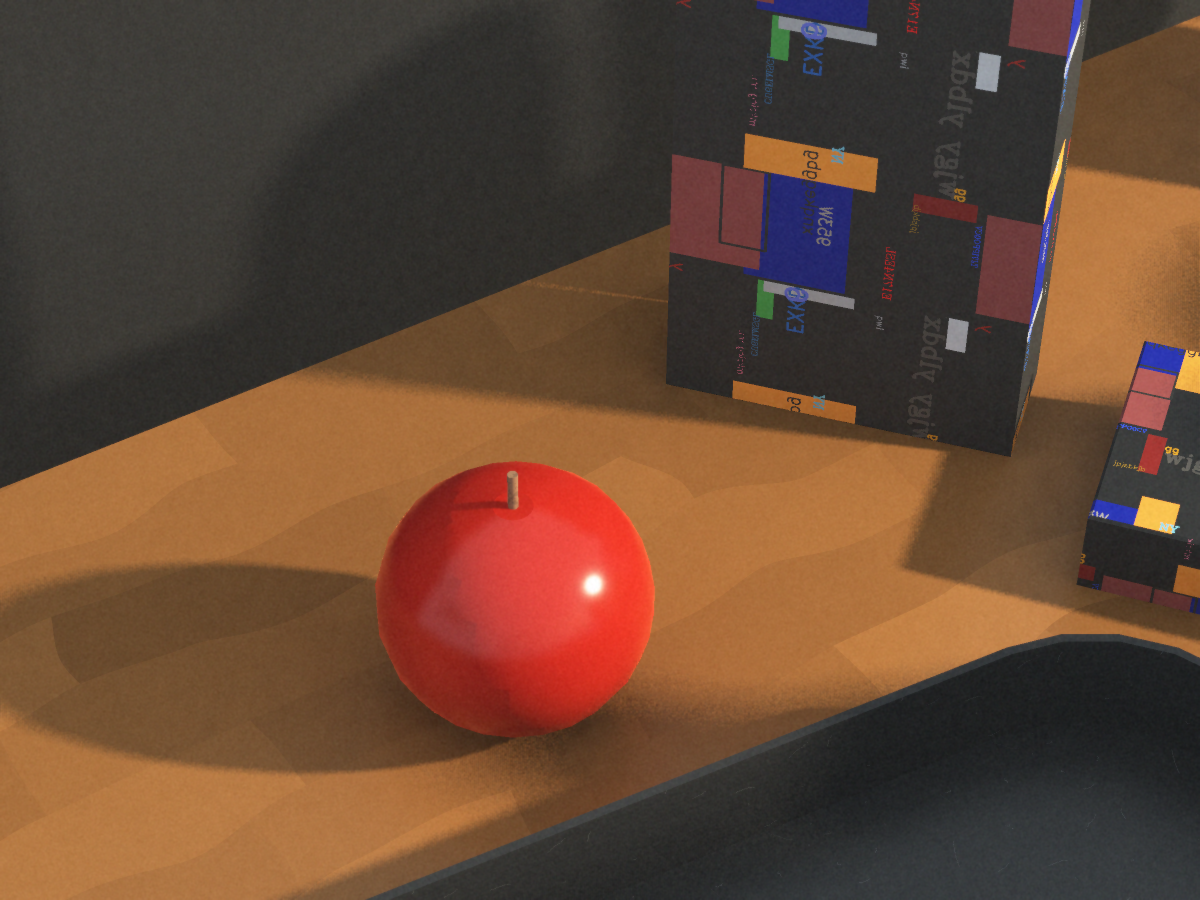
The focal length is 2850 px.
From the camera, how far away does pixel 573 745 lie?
27.53 inches

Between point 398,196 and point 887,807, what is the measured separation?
40.1 cm

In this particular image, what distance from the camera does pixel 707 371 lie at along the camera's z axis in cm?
78.9

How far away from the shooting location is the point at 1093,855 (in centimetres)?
67.1

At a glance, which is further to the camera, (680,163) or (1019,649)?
(680,163)

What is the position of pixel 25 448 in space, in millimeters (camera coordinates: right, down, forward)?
(-199, -1, 987)

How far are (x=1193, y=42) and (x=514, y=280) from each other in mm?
279

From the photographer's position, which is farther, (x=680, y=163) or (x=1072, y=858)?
(x=680, y=163)

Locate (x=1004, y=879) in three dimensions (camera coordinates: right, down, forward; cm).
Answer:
(9.4, 10.0, 66.5)

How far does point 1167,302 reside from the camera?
2.707 feet

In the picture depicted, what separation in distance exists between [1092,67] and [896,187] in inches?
8.21

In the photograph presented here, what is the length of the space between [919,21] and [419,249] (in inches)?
14.69

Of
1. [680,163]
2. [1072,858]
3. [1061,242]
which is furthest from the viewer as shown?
[1061,242]

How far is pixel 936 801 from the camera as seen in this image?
2.240 ft

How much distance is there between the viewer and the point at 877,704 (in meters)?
0.666

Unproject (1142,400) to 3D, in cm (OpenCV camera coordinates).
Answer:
(14.4, -1.3, 75.5)

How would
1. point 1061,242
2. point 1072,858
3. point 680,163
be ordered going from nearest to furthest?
point 1072,858, point 680,163, point 1061,242

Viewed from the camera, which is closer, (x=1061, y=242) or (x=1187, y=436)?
(x=1187, y=436)

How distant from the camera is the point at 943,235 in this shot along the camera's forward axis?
73.3cm

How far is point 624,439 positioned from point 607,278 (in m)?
0.070

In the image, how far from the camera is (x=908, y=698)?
0.669 meters

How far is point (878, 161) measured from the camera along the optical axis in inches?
28.49
